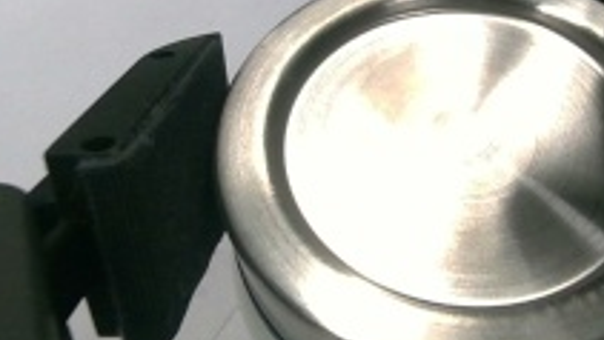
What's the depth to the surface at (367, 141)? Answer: The surface at (367, 141) sits about 89 mm away.
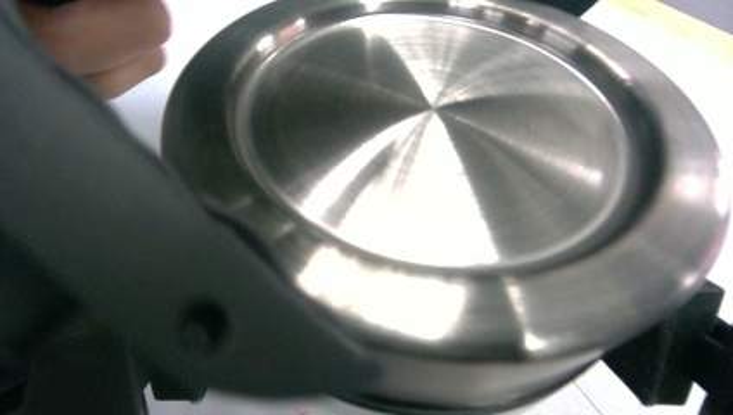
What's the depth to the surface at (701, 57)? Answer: The surface at (701, 57) sits about 318 mm away.
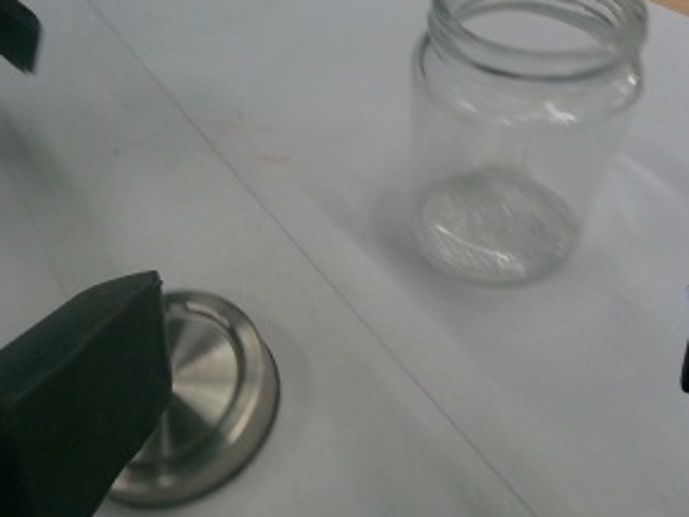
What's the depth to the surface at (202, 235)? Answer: The surface at (202, 235) sits about 242 mm away.
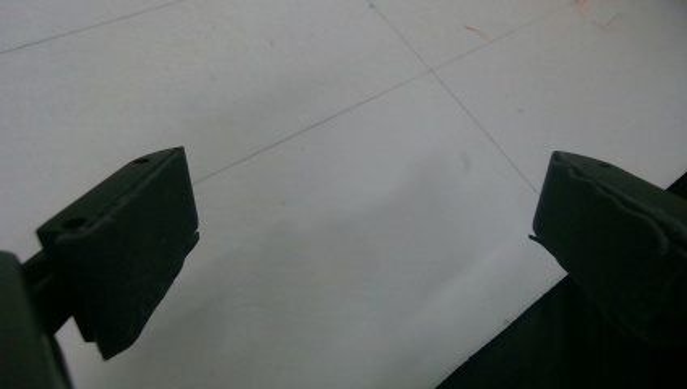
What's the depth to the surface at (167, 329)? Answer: The surface at (167, 329) sits about 114 mm away.
